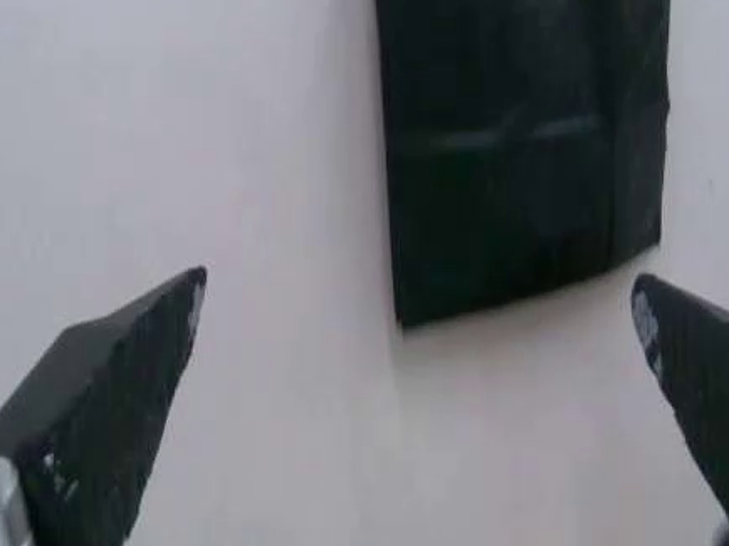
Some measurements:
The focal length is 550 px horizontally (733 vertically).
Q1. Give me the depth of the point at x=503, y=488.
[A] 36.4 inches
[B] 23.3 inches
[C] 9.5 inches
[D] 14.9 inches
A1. [B] 23.3 inches

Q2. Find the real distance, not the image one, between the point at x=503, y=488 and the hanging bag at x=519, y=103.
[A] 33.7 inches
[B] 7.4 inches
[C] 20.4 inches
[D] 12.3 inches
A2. [D] 12.3 inches

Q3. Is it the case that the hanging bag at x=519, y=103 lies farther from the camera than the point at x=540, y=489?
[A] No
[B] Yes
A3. [A] No

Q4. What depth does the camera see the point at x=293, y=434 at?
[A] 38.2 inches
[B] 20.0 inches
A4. [B] 20.0 inches

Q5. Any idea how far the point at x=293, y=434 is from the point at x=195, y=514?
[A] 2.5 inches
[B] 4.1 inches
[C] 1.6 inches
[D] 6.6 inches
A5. [B] 4.1 inches

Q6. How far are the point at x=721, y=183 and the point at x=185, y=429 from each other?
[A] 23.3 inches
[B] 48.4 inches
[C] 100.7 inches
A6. [A] 23.3 inches

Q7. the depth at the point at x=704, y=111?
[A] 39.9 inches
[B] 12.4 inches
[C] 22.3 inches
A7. [C] 22.3 inches

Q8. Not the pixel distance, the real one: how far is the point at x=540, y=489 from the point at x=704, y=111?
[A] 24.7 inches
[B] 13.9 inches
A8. [B] 13.9 inches

